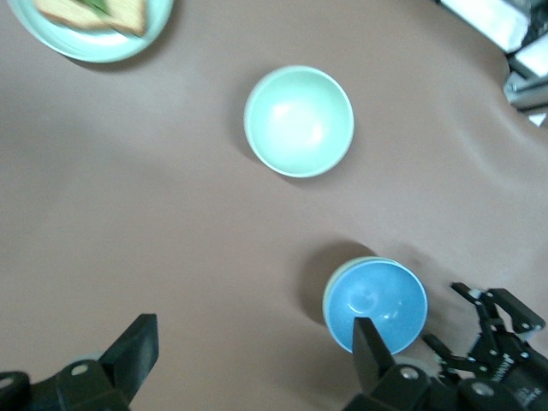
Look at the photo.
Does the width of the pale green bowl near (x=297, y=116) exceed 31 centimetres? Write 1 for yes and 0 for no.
0
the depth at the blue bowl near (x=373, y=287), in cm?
48.6 centimetres.
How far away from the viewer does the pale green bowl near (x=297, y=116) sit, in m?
0.455 metres.
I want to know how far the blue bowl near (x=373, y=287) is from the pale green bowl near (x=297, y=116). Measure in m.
0.269 metres.
